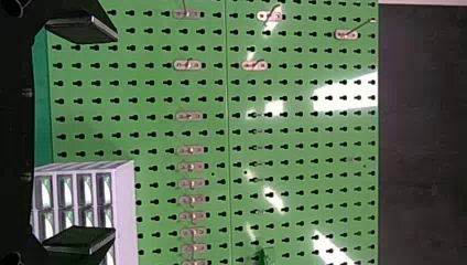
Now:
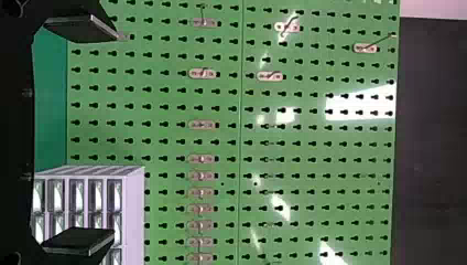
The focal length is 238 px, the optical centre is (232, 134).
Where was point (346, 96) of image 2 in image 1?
[330, 82]
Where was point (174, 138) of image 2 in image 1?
[162, 131]
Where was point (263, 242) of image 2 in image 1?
[256, 229]
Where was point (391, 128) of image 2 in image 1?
[374, 112]
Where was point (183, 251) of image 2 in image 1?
[177, 242]
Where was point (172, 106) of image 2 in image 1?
[158, 99]
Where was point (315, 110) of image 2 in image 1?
[301, 97]
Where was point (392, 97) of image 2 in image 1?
[374, 82]
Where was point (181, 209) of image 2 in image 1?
[172, 201]
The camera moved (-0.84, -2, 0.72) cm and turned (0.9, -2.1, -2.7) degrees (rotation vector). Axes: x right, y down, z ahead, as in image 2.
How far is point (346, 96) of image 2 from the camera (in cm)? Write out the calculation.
In image 1: (330, 82)
Lens distortion: small
Without the rotation = (330, 82) rotated by (-0.9, 2.1, 2.7) degrees = (342, 90)
Parallax in y = 90 - 96 = -6 px, too small to triangulate
Estimated depth ≈ 75.2 cm
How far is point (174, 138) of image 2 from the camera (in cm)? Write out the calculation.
In image 1: (162, 131)
Lens distortion: small
Without the rotation = (162, 131) rotated by (-0.9, 2.1, 2.7) degrees = (172, 132)
Parallax in y = 132 - 138 = -6 px, too small to triangulate
Estimated depth ≈ 70.0 cm
